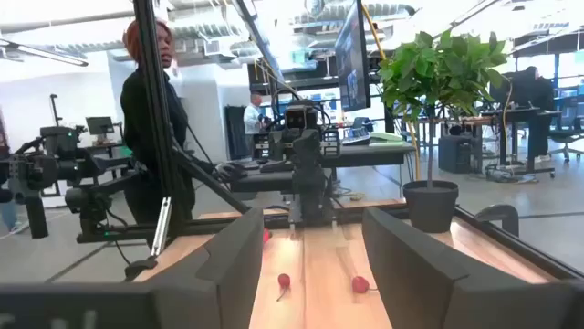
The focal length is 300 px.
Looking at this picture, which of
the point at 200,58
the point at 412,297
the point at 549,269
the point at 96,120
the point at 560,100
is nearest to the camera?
the point at 412,297

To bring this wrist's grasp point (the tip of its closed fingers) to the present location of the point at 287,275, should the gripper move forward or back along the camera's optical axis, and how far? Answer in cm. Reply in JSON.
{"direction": "forward", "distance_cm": 39.5}

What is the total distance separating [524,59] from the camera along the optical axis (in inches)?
167.18

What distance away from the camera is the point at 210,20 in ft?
14.792

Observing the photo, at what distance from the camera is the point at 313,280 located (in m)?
0.514

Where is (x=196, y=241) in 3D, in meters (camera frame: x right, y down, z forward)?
(-0.233, 0.187, 0.741)

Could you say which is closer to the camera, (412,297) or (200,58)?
(412,297)

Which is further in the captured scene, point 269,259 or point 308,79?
point 308,79

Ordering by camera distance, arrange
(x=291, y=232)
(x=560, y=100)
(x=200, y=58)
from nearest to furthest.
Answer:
(x=291, y=232)
(x=560, y=100)
(x=200, y=58)

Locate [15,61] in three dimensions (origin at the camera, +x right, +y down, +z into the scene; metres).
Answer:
(-3.979, -1.527, 4.259)

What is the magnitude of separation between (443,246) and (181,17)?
5.269 meters

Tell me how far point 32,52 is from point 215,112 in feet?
8.932

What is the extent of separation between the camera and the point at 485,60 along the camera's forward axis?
528 millimetres

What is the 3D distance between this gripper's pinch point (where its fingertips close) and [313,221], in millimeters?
660

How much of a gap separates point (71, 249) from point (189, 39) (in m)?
3.587

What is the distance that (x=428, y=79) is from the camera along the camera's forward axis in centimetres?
55.8

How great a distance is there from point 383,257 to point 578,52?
590.9cm

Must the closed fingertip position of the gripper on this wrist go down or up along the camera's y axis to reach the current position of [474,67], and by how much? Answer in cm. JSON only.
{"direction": "up", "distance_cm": 19.8}

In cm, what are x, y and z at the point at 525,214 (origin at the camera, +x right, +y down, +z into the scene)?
(225.6, 45.1, 280.6)

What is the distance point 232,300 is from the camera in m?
0.065

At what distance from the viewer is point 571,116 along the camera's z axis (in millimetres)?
3865

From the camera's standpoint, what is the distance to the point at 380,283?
0.092 meters

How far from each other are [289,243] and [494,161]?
4.757m

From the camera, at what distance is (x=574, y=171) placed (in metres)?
4.076

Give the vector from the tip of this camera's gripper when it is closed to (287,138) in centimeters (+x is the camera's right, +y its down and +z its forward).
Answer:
(-1.4, -7.8, 51.0)

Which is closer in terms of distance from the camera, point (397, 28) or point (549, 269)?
point (549, 269)

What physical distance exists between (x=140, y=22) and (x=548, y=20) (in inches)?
213.50
